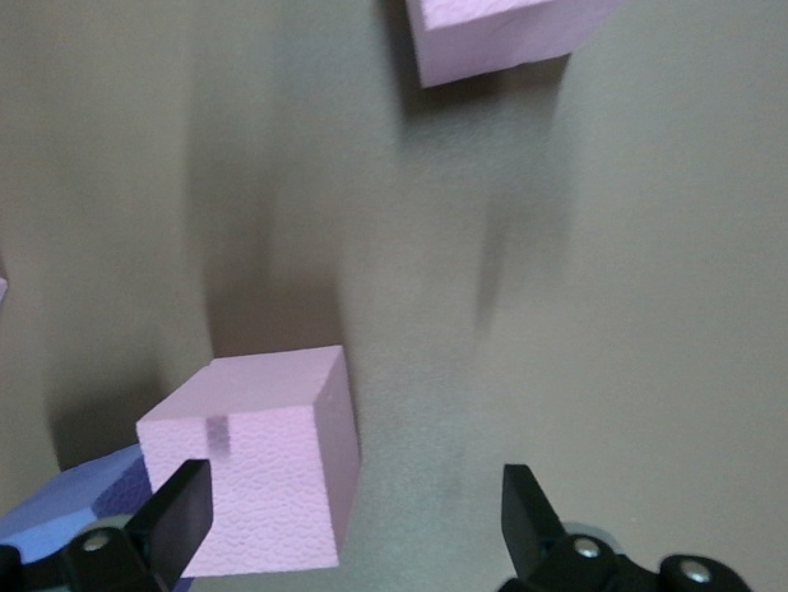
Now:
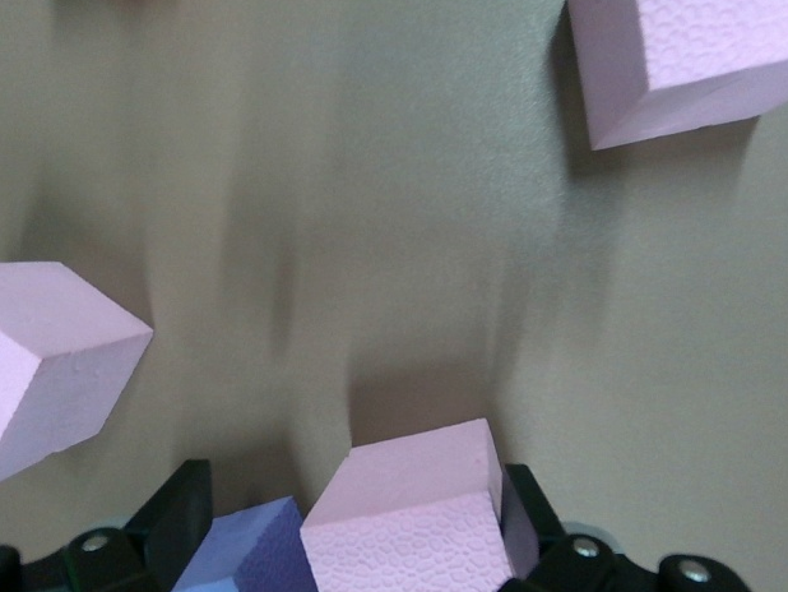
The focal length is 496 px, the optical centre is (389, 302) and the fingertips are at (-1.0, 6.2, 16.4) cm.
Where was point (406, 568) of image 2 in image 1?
[232, 465]
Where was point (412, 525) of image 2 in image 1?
[241, 428]
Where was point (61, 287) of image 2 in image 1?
out of view
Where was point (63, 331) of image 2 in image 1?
out of view
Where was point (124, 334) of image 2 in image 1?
out of view
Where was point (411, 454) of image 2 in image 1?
[262, 369]
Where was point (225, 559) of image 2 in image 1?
[86, 489]
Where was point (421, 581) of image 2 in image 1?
[244, 477]
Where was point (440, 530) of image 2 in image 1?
[266, 435]
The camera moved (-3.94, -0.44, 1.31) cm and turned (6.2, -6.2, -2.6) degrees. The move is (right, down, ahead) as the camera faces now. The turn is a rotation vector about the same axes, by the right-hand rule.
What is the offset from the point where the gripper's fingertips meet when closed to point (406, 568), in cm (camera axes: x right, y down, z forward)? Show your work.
Same point in image 1: (232, 465)
Lens distortion: small
Corrected for the turn = (232, 465) rotated by (-6.2, 6.2, 2.6) degrees = (276, 515)
Shift in x = 276 - 406 = -130 px
Pixels from centre = 276 - 389 = -113 px
Depth = (focal length × move right - pixels from centre × move ahead) / shift = (496 × (-3.94) - (-113) × 1.31) / (-130) = (-1954.24 - (-148.03)) / (-130) = -1806.21 / (-130) = 13.9 cm
Right of the camera = (x - centre x) × depth / focal length = (406 - 389) × 13.9 / 496 = 0.5 cm
Down from the camera = (y - centre y) × depth / focal length = (568 - 302) × 13.9 / 496 = 7.5 cm
Offset = (right, down, depth) - fingertips = (0.5, 7.5, 13.9) - (-1.0, 6.2, 16.4) = (1.5, 1.3, -2.5) cm
If I closed now, would that point be between the fingertips? maybe
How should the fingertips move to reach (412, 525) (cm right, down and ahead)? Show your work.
Same point in image 1: (241, 428)
Lens distortion: small
Corrected for the turn = (241, 428) rotated by (-6.2, 6.2, 2.6) degrees = (287, 477)
Shift in x = 287 - 412 = -125 px
Pixels from centre = 287 - 389 = -102 px
Depth = (focal length × move right - pixels from centre × move ahead) / shift = (496 × (-3.94) - (-102) × 1.31) / (-125) = (-1954.24 - (-133.62)) / (-125) = -1820.62 / (-125) = 14.6 cm
Right of the camera = (x - centre x) × depth / focal length = (412 - 389) × 14.6 / 496 = 0.7 cm
Down from the camera = (y - centre y) × depth / focal length = (525 - 302) × 14.6 / 496 = 6.6 cm
Offset = (right, down, depth) - fingertips = (0.7, 6.6, 14.6) - (-1.0, 6.2, 16.4) = (1.7, 0.4, -1.8) cm
If I closed now, would that point be between the fingertips? yes
